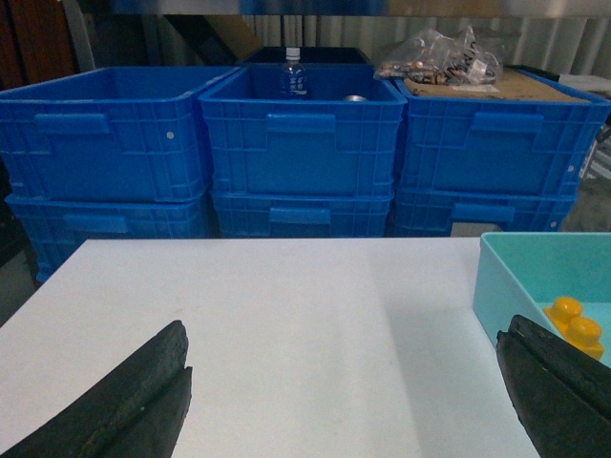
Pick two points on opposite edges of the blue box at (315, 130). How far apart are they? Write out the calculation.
Physical size: about 28.8 cm
Edge pixels: (209, 130), (396, 130)
Apparent size = 396 - 209 = 187 px
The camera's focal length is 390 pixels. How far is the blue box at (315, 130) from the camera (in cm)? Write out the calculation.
Distance from the camera = focal length * physical size / apparent size = 390 * 28.8 / 187 = 60.1 cm
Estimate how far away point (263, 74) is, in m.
0.91
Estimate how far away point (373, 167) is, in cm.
62.1
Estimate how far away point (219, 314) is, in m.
0.47
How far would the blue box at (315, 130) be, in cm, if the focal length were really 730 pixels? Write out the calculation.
Distance from the camera = focal length * physical size / apparent size = 730 * 28.8 / 187 = 112.4 cm
